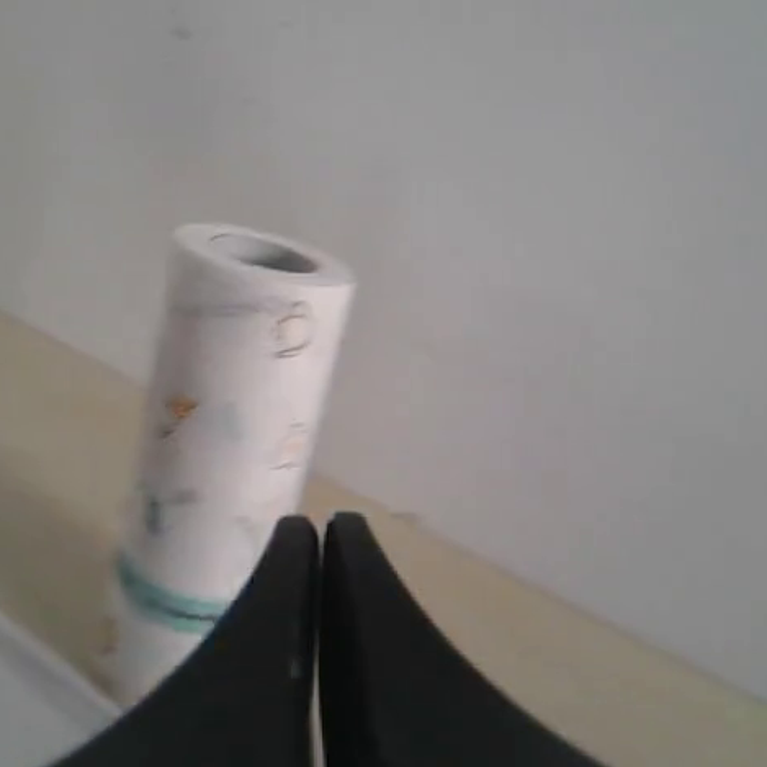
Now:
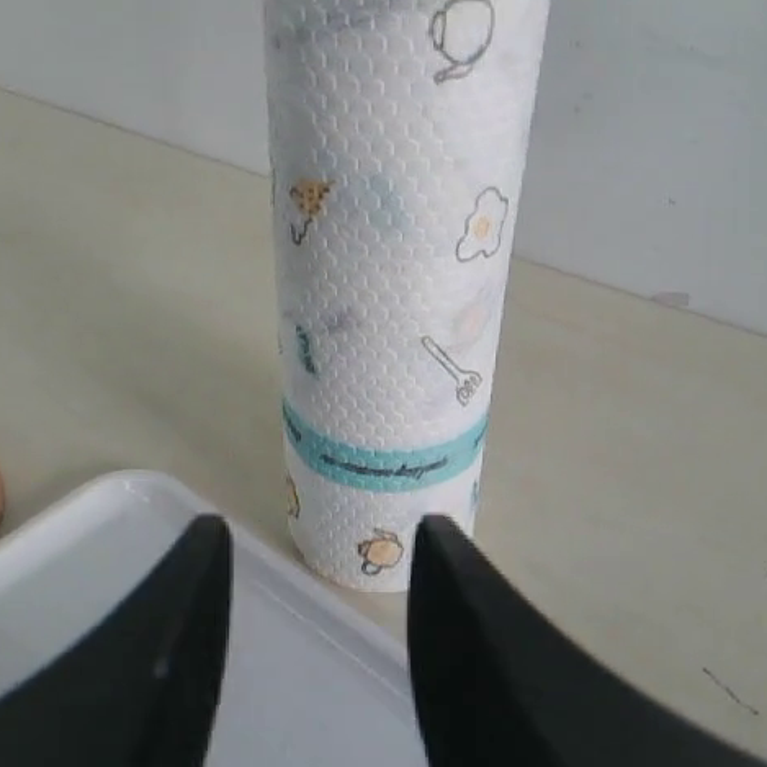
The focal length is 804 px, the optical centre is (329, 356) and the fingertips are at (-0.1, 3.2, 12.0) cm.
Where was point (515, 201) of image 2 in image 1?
[314, 435]
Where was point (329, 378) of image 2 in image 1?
[169, 538]
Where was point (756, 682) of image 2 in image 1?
out of view
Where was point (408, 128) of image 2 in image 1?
[253, 380]
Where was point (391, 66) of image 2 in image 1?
[249, 343]
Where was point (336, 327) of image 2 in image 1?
[182, 501]
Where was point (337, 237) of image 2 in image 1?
[194, 438]
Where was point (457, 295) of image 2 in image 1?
[268, 490]
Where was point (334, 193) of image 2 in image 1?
[197, 410]
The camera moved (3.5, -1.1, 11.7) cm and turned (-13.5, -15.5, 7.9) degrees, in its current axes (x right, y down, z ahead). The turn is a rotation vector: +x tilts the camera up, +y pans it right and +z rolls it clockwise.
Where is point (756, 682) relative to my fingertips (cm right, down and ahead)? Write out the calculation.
Same point in image 1: out of view, so can't triangulate
Depth by eye ≈ 28.3 cm
Right of the camera ≈ 14.8 cm
Down from the camera ≈ 11.3 cm
Offset = (right, down, depth) - fingertips = (14.8, 11.3, 28.3) - (-0.1, 3.2, 12.0) = (14.9, 8.1, 16.3) cm
Is that point where the fingertips would close? no
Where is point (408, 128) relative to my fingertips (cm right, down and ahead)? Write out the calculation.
Same point in image 1: (253, 380)
Lens distortion: small
With the camera's turn undone = (253, 380) rotated by (13.5, 15.5, -7.9) degrees = (464, 182)
Disparity in x = 464 - 408 = 56 px
Pixels from centre = 464 - 329 = 135 px
Depth = (focal length × move right - pixels from centre × move ahead) / disparity = (804 × 3.5 - 135 × 11.7) / 56 = (2814 - 1579.5) / 56 = 1234.5 / 56 = 22.0 cm
Right of the camera = (x - centre x) × depth / focal length = (408 - 329) × 22.0 / 804 = 2.2 cm
Down from the camera = (y - centre y) × depth / focal length = (128 - 356) × 22.0 / 804 = -6.2 cm
Offset = (right, down, depth) - fingertips = (2.2, -6.2, 22.0) - (-0.1, 3.2, 12.0) = (2.3, -9.4, 10.0) cm
Is that point where the fingertips would close? no
